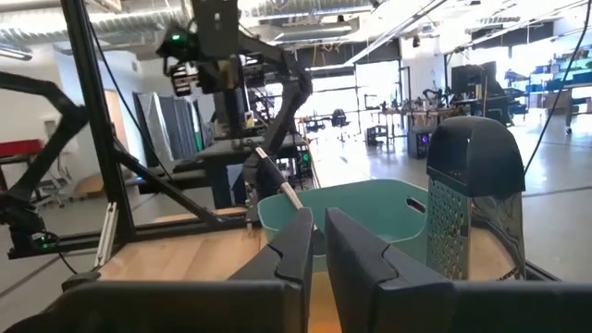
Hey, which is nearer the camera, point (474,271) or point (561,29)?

point (474,271)

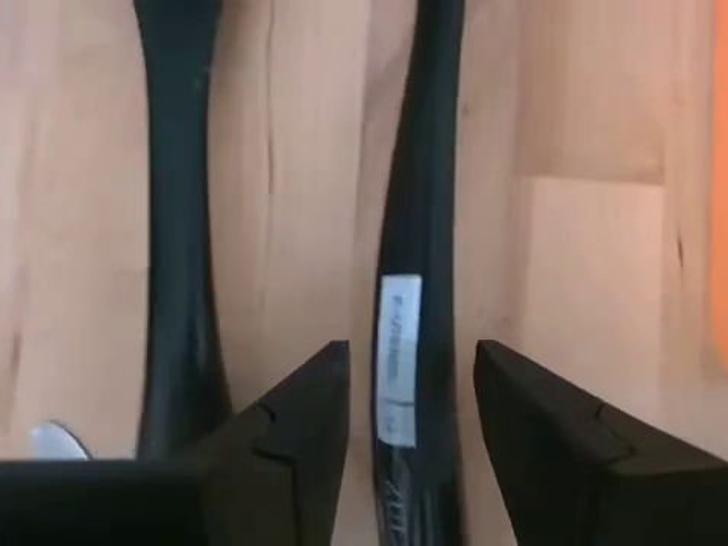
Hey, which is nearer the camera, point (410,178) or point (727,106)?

point (410,178)

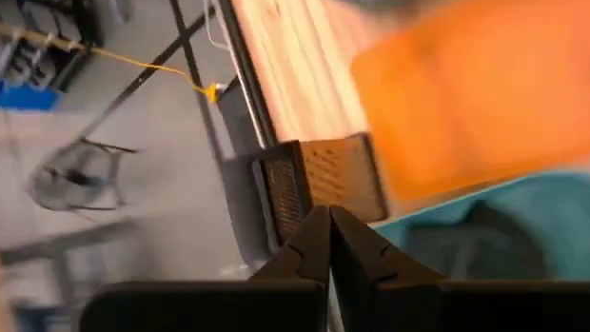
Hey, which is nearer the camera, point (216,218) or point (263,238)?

point (263,238)

